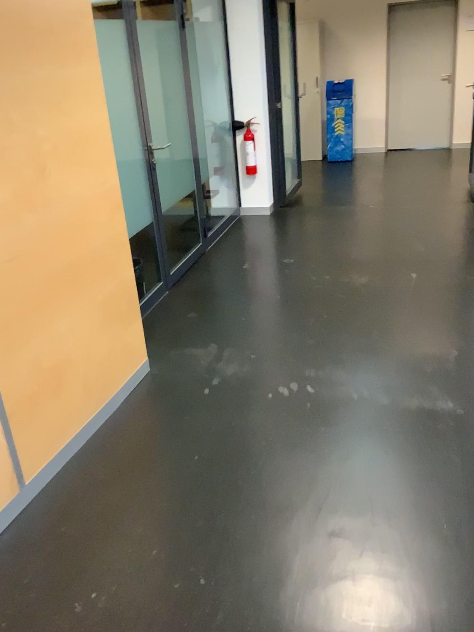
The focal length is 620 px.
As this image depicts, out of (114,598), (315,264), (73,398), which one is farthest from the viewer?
(315,264)

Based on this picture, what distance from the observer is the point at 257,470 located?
2.42 metres

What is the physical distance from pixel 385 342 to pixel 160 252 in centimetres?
190

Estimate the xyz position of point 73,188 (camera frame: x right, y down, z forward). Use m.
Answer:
(-0.69, -0.54, 2.60)

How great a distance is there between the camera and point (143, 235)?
4.51m

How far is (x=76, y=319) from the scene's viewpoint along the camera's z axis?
8.74 feet

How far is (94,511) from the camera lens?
7.33 feet

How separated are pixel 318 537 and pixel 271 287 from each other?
8.21 ft

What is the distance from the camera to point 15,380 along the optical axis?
223 cm

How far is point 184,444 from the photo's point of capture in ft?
8.69

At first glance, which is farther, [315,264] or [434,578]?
[315,264]

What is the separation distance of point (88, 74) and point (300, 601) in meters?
2.20

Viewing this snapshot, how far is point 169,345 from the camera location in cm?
364

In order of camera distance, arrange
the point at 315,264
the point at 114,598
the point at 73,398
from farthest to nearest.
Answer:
1. the point at 315,264
2. the point at 73,398
3. the point at 114,598

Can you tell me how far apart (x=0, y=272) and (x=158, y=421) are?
1.06 metres

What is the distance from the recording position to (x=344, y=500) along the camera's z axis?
7.26 feet

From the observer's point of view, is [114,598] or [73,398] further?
[73,398]

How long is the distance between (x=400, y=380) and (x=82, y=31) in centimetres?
214

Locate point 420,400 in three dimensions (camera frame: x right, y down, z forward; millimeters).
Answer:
(840, 390, 2849)

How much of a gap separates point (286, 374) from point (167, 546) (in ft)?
4.37

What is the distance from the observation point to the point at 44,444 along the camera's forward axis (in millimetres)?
2426

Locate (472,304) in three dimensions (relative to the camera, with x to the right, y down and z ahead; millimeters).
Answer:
(1439, -68, 3797)

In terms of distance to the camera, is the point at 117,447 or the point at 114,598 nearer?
the point at 114,598
